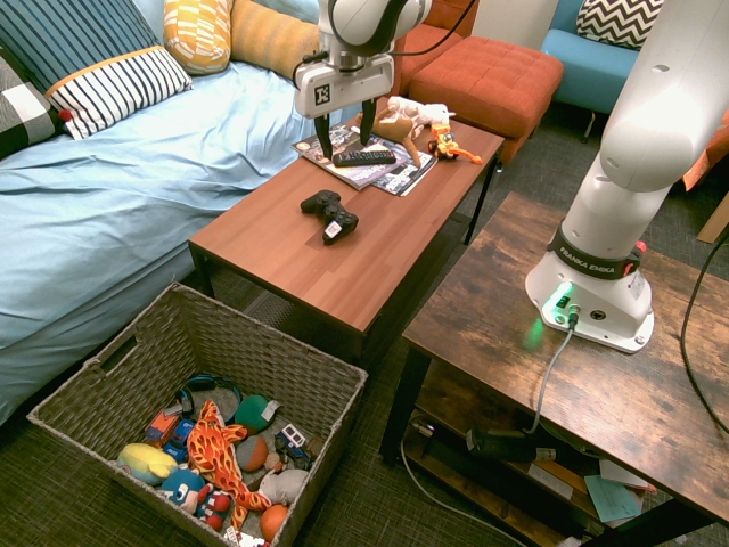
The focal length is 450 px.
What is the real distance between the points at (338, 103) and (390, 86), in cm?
11.9
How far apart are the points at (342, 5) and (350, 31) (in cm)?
3.1
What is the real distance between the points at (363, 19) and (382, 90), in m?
0.26
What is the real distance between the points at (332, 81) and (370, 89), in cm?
9.0
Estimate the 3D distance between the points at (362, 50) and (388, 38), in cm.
3.9
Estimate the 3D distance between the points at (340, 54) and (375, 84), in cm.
11.3
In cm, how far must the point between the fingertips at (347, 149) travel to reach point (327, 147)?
5.9
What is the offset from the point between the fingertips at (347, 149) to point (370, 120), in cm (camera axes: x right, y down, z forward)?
4.4, -5.1, -1.9
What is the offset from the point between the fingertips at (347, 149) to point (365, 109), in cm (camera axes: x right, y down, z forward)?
3.3, -6.5, -3.5
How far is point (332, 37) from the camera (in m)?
0.69
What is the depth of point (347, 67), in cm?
73.8
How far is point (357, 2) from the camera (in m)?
0.56
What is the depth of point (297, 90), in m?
0.73
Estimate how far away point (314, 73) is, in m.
0.71
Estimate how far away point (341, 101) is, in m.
0.78
